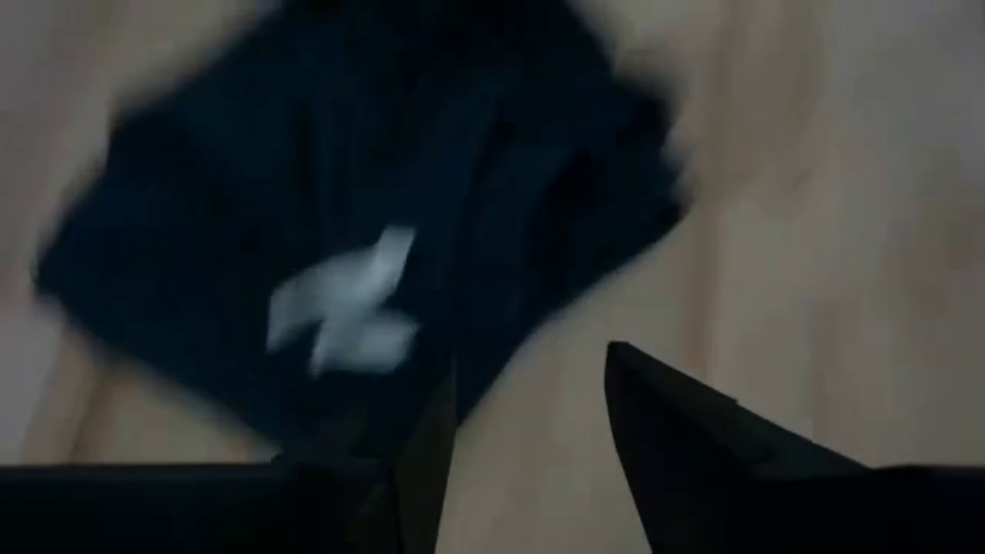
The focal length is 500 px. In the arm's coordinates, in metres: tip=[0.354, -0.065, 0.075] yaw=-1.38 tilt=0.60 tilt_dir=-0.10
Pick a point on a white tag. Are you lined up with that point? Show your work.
White tag: pixel (333, 297)
Spot straight below the gripper: (485, 380)
Offset right in the picture: about -0.055 m
Offset up in the picture: about 0.029 m
Picture right, in the arm's axes = (cos(yaw), sin(yaw)) = (cos(-1.38), sin(-1.38)) = (0.190, -0.982)
Picture up, in the arm's axes = (-sin(yaw), cos(yaw)) = (0.982, 0.190)
Move = offset right * picture right + offset up * picture up = -0.055 * (0.190, -0.982) + 0.029 * (0.982, 0.190) = (0.018, 0.060) m
New position = tip + move = (0.354, -0.065) + (0.018, 0.060) = (0.372, -0.005) m
Distance to move = sqrt(0.018^2 + 0.060^2) = 0.063 m
Lined up (within 0.02 m)? 0.063 >= 0.02, so no
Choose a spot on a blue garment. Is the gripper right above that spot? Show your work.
Blue garment: pixel (436, 117)
Spot straight below the gripper: (485, 380)
Offset right in the picture: about -0.020 m
Offset up in the picture: about 0.104 m
Picture right, in the arm's axes = (cos(yaw), sin(yaw)) = (cos(-1.38), sin(-1.38)) = (0.190, -0.982)
Picture up, in the arm's axes = (-sin(yaw), cos(yaw)) = (0.982, 0.190)
Move = offset right * picture right + offset up * picture up = -0.020 * (0.190, -0.982) + 0.104 * (0.982, 0.190) = (0.098, 0.039) m
New position = tip + move = (0.354, -0.065) + (0.098, 0.039) = (0.452, -0.026) m
Distance to move = sqrt(0.098^2 + 0.039^2) = 0.105 m
Lined up (within 0.02 m)? 0.105 >= 0.02, so no
